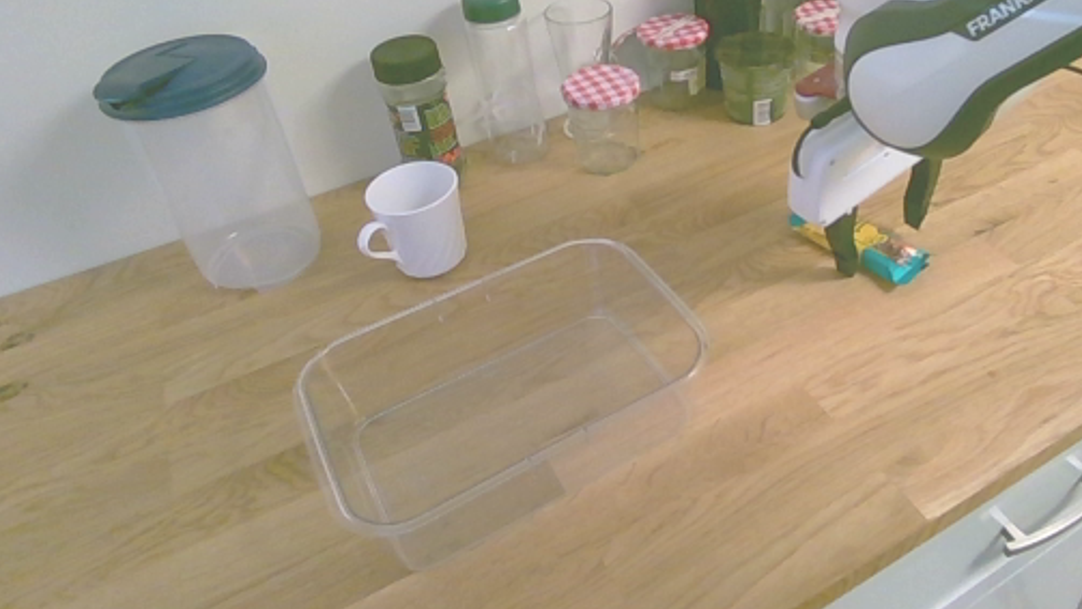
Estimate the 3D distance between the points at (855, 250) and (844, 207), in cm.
7.3
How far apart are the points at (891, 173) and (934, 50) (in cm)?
24.4
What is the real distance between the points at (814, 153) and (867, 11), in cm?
11.1
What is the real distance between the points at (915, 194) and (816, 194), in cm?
16.9
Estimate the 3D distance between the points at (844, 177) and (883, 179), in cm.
5.3
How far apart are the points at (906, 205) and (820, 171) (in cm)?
19.3
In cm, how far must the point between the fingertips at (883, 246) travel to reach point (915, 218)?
4.1
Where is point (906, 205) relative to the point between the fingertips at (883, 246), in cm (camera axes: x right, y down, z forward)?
2.4, -3.8, 0.7
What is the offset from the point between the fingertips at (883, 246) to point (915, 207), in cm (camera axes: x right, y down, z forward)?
2.9, -3.6, -0.2
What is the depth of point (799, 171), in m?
0.632
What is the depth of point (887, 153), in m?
0.668
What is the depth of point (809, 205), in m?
0.649
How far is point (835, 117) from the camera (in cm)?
62.4
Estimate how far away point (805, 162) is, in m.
0.630
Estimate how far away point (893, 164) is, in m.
0.682
